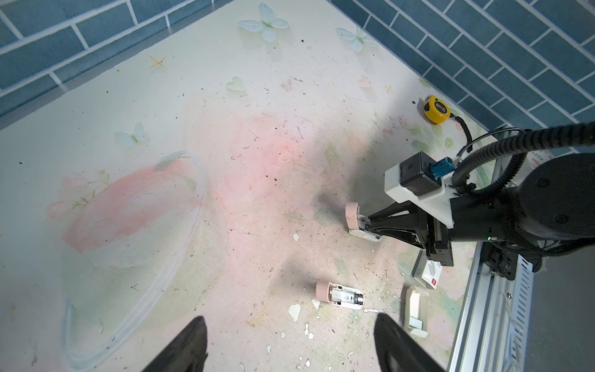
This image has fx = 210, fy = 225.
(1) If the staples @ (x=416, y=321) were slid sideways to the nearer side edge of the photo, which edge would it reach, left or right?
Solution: right
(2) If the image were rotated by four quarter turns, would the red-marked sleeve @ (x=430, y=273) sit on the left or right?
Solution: right
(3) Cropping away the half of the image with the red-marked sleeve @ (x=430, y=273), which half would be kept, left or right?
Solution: left
